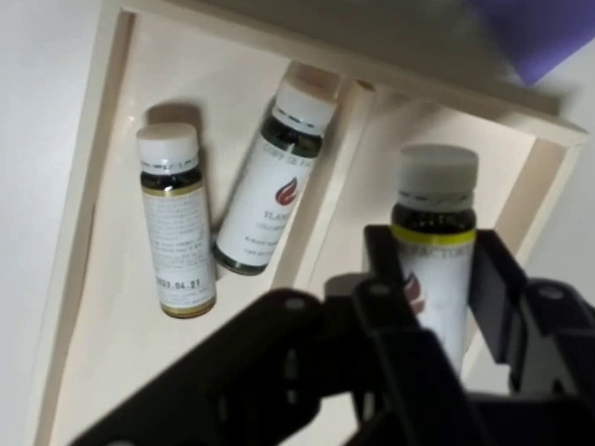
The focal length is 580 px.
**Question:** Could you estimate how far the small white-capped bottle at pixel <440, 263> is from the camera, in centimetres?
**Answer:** Maybe 15.3 cm.

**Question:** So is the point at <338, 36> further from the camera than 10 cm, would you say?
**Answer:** Yes

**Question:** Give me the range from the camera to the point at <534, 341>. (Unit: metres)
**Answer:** Somewhere near 0.110 m.

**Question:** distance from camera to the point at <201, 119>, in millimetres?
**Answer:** The camera is 228 mm from the point at <201, 119>.

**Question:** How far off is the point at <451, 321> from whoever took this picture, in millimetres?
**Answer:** I'd estimate 158 mm.

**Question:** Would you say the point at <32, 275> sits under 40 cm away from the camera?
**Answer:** Yes

